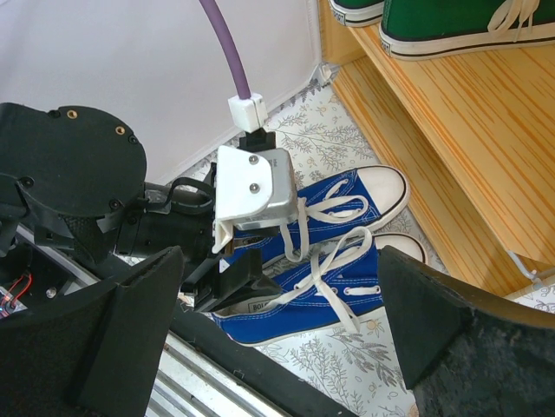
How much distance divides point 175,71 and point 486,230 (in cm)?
40.8

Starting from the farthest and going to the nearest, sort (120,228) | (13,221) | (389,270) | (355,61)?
(355,61) > (120,228) > (13,221) > (389,270)

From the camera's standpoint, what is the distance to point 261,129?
205 millimetres

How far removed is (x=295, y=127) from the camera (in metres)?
0.533

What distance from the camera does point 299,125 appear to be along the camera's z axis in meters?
0.533

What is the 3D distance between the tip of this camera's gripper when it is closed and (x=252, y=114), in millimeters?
89

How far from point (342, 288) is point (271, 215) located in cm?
21.4

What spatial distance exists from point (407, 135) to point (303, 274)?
251mm

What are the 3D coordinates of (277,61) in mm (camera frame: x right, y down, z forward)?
(-4, -209, 468)

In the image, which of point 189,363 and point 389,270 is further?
point 189,363

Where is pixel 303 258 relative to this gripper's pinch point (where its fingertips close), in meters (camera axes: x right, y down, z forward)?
(0.027, 0.036, 0.256)

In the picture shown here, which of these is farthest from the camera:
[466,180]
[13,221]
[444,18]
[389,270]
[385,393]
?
[385,393]

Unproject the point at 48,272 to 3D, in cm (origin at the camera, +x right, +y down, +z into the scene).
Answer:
(-34.6, 8.9, 49.9)

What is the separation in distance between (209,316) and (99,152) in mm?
316

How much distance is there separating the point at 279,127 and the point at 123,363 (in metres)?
0.480

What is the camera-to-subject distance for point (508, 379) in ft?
0.209

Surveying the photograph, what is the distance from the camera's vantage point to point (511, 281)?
0.374 metres

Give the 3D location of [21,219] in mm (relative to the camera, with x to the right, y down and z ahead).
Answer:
(-145, 4, 187)

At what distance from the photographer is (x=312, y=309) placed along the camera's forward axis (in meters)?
0.382

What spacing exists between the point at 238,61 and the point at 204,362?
362 mm

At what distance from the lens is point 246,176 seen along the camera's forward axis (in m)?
0.195

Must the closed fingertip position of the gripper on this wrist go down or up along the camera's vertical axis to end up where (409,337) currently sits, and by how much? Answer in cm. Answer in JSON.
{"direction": "down", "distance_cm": 2.3}

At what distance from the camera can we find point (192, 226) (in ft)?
0.791

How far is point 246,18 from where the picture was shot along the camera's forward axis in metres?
0.392

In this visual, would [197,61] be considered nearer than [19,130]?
No

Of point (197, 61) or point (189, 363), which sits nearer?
point (197, 61)

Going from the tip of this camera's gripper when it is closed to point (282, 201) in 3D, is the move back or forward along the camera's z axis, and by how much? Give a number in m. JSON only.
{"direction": "forward", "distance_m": 0.040}
